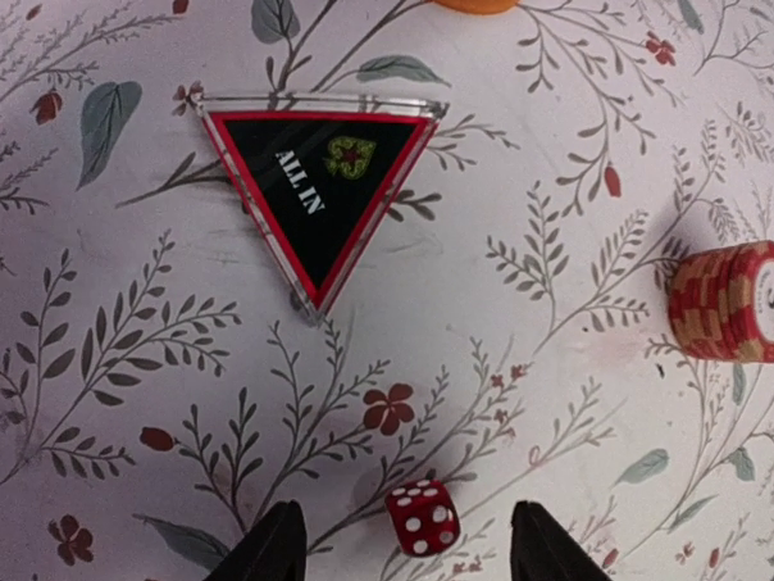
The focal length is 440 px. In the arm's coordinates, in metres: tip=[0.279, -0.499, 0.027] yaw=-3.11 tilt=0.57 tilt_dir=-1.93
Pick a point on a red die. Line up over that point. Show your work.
Red die: at (419, 505)
Going straight down, the gripper lands at: (405, 518)
Offset right in the picture ≈ 0.003 m
Offset up in the picture ≈ 0.003 m
Picture right, in the arm's axes = (cos(yaw), sin(yaw)) = (cos(-3.11), sin(-3.11)) = (-1.000, -0.032)
Picture up, in the arm's axes = (-sin(yaw), cos(yaw)) = (0.032, -1.000)
Move = offset right × picture right + offset up × picture up = 0.003 × (-1.000, -0.032) + 0.003 × (0.032, -1.000) = (-0.003, -0.003) m
Target = tip + move = (0.279, -0.499) + (-0.003, -0.003) = (0.276, -0.502) m
Distance to move = √((-0.003)² + (-0.003)²) = 0.004 m
Lined up already (within 0.02 m)? 0.004 < 0.02, so yes
